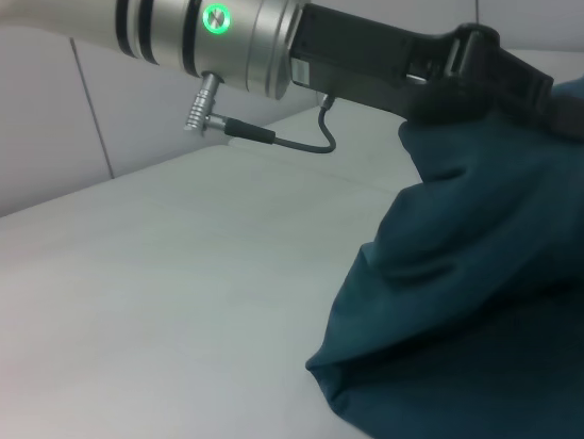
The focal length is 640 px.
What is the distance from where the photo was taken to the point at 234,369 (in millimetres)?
469

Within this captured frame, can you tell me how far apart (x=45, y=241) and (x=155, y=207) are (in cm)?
13.6

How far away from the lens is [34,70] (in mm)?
866

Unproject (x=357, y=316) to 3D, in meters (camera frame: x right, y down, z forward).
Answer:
(0.044, 0.065, 0.426)

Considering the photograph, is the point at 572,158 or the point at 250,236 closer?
the point at 572,158

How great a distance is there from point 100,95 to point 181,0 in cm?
61.5

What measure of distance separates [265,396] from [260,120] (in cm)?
70.3

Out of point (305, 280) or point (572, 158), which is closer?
point (572, 158)

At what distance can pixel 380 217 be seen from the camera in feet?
2.179

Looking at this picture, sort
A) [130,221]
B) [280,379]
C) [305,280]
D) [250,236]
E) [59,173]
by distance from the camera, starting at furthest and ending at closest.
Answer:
[59,173] > [130,221] > [250,236] > [305,280] > [280,379]

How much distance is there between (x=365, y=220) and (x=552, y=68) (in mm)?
561

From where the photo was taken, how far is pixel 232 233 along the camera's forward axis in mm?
694

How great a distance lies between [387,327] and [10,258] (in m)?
0.502

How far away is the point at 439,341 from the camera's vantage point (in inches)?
17.87

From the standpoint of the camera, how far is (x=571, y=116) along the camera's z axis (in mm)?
360

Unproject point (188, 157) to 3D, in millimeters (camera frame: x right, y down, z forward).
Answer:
(-157, -95, 985)

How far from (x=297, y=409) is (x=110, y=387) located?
0.150 m

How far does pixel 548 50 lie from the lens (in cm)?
115.1

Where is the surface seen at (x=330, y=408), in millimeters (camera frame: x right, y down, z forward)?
(25, 121, 413)

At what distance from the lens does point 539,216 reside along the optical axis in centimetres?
38.4

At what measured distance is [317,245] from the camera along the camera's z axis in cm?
63.3

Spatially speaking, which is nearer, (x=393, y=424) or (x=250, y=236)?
(x=393, y=424)

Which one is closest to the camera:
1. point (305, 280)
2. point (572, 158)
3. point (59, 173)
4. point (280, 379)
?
point (572, 158)
